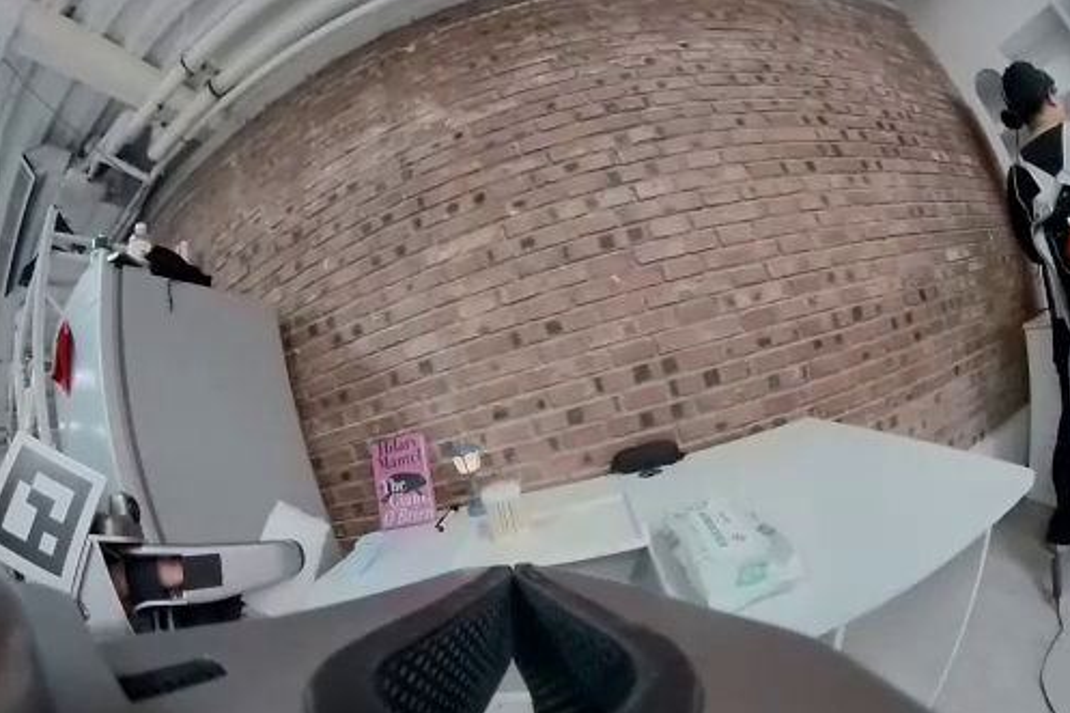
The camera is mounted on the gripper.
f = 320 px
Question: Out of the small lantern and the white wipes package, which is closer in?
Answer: Closer: the white wipes package

